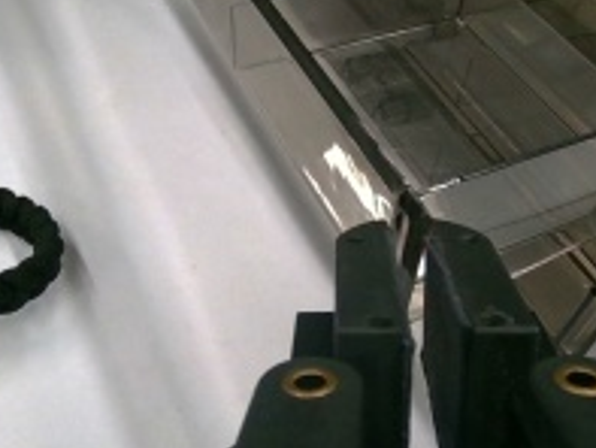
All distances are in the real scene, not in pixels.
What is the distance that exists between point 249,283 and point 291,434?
0.14 meters

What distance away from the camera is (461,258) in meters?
0.09

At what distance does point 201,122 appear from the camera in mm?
246

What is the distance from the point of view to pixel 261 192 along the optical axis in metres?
0.23

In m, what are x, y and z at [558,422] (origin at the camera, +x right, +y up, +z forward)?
(0.025, -0.019, 0.062)

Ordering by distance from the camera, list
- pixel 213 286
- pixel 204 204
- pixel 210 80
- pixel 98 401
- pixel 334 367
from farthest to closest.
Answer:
pixel 210 80 > pixel 204 204 > pixel 213 286 > pixel 98 401 > pixel 334 367

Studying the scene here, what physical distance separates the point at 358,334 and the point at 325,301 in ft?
0.40

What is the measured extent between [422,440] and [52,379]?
9.8 centimetres

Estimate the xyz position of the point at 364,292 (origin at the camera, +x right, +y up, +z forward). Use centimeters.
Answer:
(0.9, -0.9, 8.5)

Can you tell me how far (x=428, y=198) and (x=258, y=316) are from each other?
0.10 meters

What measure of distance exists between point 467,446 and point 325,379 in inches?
0.81

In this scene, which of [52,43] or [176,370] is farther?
[52,43]

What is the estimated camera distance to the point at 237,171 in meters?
0.23

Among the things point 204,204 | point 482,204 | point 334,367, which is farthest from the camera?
point 204,204

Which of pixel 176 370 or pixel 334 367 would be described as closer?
pixel 334 367

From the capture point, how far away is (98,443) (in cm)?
16.6

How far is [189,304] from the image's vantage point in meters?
0.19

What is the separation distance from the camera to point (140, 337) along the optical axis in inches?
7.34

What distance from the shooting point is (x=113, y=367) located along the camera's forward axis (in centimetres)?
18.0

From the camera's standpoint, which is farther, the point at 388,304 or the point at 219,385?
the point at 219,385

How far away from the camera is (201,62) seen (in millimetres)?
269

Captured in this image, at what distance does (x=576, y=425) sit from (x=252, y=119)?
0.20 m

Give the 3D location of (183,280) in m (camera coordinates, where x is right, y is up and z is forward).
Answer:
(-0.034, -0.017, 0.200)
